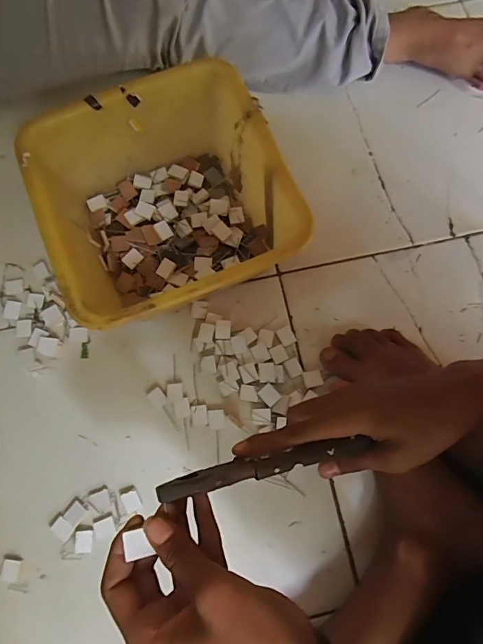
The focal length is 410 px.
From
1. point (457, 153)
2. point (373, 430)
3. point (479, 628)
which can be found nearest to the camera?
point (373, 430)

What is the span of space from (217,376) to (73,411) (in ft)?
0.59

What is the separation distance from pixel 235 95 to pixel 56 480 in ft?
1.63

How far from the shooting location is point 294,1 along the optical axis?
557 millimetres

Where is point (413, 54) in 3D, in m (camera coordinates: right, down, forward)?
(0.244, -0.380, 0.595)

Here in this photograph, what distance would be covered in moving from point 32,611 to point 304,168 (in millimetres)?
637

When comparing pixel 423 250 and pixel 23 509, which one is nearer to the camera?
pixel 23 509

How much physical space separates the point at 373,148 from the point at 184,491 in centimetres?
53.8

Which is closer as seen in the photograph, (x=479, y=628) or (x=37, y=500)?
(x=479, y=628)

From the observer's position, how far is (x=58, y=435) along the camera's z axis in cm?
49.4

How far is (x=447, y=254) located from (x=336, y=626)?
469mm

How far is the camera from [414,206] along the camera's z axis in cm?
57.7

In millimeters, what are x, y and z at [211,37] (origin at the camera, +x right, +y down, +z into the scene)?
(-40, -376, 552)

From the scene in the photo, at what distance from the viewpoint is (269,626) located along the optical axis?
225 millimetres

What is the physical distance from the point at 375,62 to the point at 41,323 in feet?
1.91

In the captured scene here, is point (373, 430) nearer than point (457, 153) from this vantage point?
Yes

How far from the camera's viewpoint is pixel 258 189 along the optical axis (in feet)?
1.67

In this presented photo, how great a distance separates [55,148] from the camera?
49.1cm

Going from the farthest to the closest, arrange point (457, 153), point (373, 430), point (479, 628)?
point (457, 153) → point (479, 628) → point (373, 430)

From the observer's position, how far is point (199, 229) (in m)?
0.54

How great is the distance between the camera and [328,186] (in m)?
0.59

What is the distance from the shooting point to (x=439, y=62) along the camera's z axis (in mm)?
600

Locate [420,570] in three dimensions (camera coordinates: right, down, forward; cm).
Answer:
(18.2, 25.2, 41.5)
